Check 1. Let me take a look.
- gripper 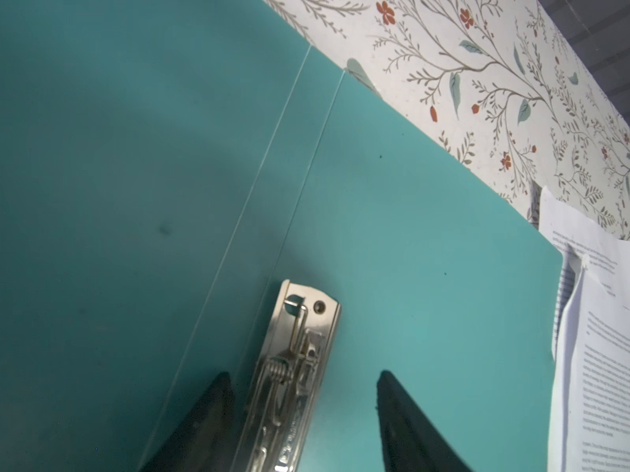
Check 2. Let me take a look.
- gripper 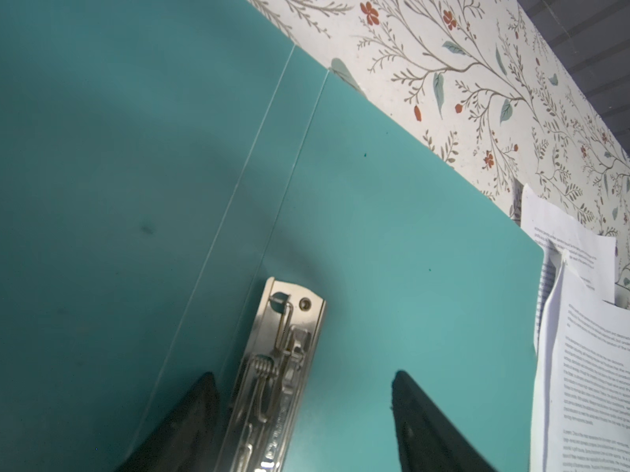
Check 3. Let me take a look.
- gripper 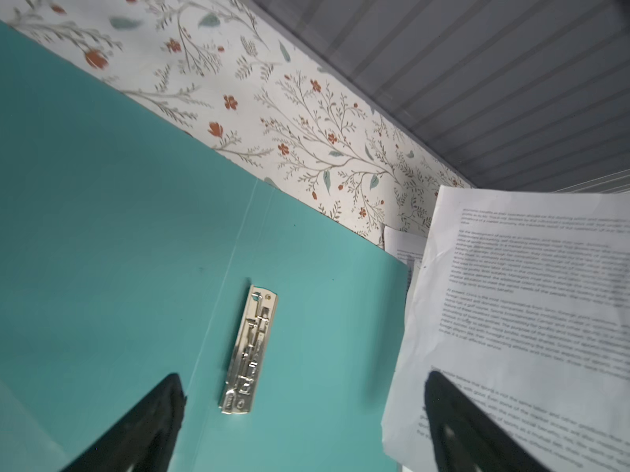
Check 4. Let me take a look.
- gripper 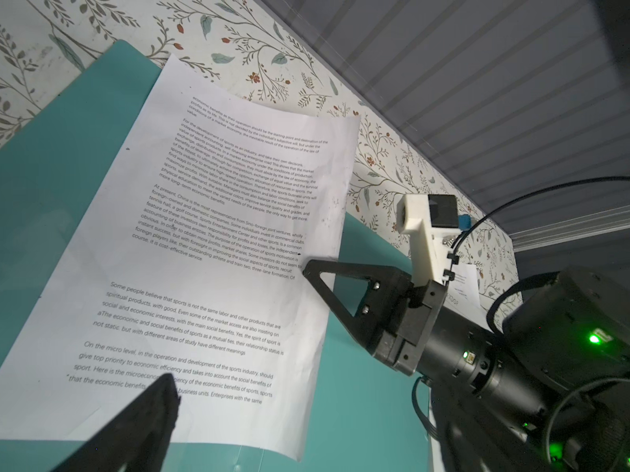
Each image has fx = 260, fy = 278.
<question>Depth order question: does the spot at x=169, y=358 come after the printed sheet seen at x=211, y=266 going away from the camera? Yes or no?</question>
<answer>no</answer>
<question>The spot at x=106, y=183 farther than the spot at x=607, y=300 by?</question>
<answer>1.4 in</answer>
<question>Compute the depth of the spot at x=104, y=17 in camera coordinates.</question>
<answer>9.0 in</answer>
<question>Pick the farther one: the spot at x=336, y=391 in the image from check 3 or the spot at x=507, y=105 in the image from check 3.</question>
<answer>the spot at x=507, y=105 in the image from check 3</answer>
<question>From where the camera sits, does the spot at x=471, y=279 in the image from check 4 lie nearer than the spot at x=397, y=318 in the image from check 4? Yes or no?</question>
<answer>no</answer>
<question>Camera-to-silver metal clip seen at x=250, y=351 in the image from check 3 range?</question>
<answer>9.2 in</answer>
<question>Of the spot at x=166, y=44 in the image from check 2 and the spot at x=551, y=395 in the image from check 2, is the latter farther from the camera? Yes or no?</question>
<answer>yes</answer>
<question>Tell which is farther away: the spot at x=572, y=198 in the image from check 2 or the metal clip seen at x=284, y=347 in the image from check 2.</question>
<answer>the spot at x=572, y=198 in the image from check 2</answer>
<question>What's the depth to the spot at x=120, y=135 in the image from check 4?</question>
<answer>8.4 in</answer>
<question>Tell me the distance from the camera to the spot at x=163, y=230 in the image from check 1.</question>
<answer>3.6 in</answer>
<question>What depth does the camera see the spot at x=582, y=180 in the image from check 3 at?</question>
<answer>25.1 in</answer>
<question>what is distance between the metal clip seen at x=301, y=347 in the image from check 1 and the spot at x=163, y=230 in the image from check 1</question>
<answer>2.5 in</answer>
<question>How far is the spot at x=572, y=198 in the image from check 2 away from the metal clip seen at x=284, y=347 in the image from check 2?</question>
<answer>14.3 in</answer>
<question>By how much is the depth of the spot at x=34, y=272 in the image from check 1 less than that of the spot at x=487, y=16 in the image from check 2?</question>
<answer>6.8 in</answer>
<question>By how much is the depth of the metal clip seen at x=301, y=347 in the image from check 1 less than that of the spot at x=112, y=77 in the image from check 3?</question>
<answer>4.7 in</answer>
